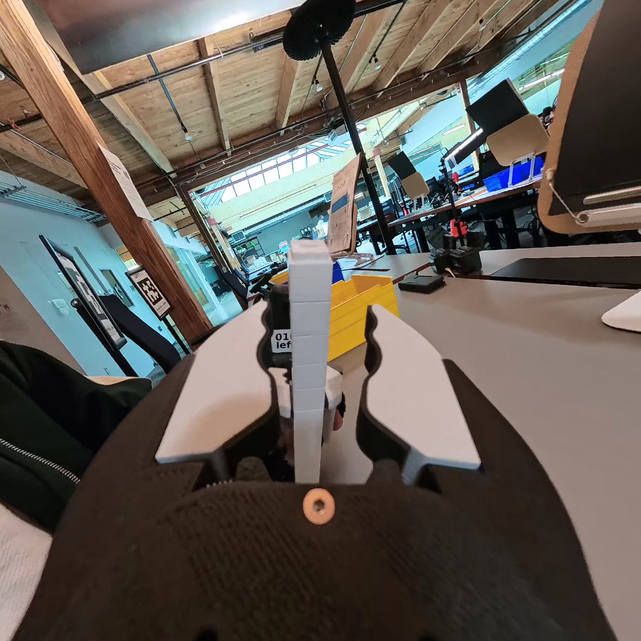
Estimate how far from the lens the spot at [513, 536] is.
5.0cm
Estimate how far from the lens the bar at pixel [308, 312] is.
13.0cm
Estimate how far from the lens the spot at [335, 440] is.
34.4cm
